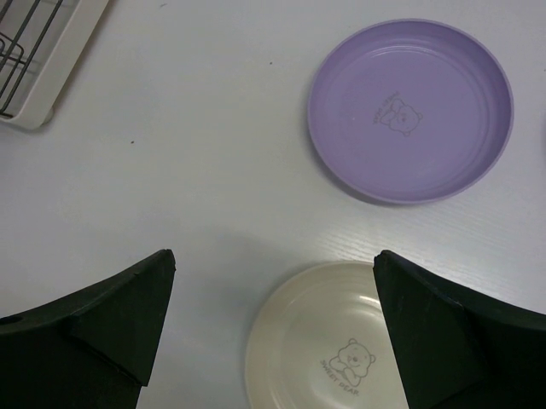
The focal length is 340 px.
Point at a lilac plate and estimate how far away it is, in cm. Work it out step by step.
Location: (409, 111)
Endpoints: (309, 112), (513, 112)
Apparent span = 513 - 309 = 204 px
Actual span ≈ 19.9 cm
Depth = focal length × actual span / apparent span = 340 × 19.9 / 204 = 33.2 cm
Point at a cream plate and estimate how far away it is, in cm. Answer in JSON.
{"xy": [333, 341], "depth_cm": 32.8}
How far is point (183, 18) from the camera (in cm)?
42.2
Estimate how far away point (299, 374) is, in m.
0.33
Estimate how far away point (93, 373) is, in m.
0.08
